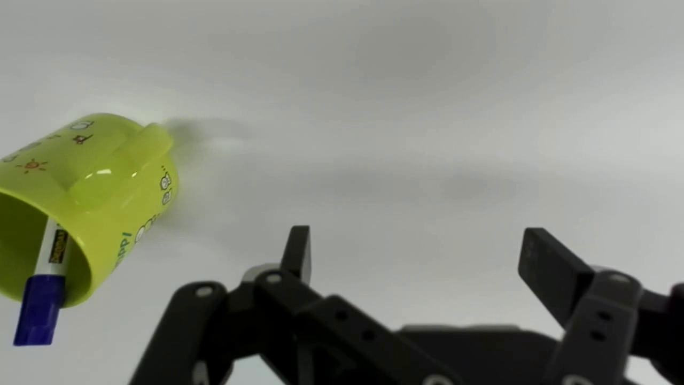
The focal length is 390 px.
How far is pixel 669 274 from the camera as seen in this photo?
0.284 metres

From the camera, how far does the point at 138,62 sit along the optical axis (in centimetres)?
24.2

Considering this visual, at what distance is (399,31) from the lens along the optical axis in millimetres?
215

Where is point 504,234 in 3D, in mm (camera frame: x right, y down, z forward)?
(115, 29, 281)

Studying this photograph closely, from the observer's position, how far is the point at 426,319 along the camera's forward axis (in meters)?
0.340

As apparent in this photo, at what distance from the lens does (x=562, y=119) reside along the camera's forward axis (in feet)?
0.758

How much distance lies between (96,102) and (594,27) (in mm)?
300

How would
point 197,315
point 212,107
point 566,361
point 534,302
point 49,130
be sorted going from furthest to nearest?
1. point 534,302
2. point 49,130
3. point 212,107
4. point 197,315
5. point 566,361

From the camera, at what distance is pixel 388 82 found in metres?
0.231

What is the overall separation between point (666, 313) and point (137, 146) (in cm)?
23.2

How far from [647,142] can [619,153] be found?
15mm

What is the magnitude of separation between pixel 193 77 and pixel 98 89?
6.8 cm

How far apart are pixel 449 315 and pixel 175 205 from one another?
241 mm

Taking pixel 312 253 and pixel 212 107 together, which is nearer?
pixel 212 107

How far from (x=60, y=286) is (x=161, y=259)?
0.108 meters

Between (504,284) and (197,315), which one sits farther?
(504,284)

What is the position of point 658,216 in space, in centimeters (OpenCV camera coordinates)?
(20.8, 1.5, 25.9)

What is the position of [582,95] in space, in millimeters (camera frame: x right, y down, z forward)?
(135, -56, 222)

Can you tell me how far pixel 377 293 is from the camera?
0.329m

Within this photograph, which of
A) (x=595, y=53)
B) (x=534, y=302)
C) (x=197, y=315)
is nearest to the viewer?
(x=197, y=315)

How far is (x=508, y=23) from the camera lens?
206 mm

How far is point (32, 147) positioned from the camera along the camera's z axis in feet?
0.692

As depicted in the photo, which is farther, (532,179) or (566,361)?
(532,179)
